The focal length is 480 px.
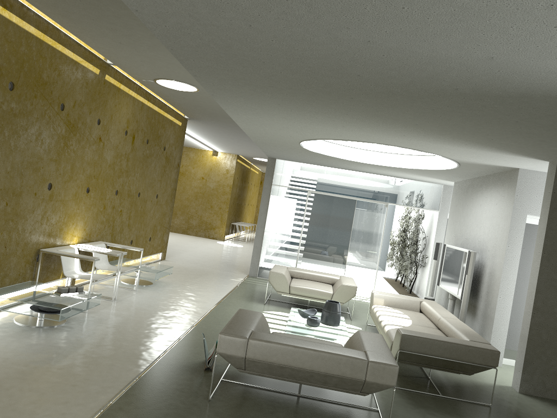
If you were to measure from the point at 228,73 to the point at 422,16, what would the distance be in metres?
2.05

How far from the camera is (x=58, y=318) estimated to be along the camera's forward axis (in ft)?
16.1

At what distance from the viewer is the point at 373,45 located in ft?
9.35

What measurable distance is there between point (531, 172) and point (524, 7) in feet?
16.5

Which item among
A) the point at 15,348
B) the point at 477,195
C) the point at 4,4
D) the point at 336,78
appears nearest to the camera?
the point at 336,78

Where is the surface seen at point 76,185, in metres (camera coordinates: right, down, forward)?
(-2.78, -0.32, 6.64)

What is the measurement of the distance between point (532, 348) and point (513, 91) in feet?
11.6

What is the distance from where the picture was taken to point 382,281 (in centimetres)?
1325

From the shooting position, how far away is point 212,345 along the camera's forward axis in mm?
5425

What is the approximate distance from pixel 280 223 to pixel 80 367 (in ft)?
22.6

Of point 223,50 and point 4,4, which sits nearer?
point 223,50

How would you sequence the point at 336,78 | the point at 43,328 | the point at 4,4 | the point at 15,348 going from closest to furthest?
the point at 336,78 < the point at 15,348 < the point at 4,4 < the point at 43,328

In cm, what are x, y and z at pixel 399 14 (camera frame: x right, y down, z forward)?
(59, -95, 237)

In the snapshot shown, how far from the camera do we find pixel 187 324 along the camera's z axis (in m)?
6.12

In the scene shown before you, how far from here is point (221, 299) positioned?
7.89 metres

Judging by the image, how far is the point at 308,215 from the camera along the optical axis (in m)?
10.7

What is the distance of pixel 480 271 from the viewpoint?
7.41 metres

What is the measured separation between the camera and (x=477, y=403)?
4.94 m

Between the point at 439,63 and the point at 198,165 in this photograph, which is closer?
the point at 439,63

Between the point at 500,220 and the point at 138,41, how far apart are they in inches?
213

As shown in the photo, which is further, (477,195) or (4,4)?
(477,195)

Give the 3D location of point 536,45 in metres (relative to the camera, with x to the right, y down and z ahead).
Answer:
(1.32, -0.84, 2.47)

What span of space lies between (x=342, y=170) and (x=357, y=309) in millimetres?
3254
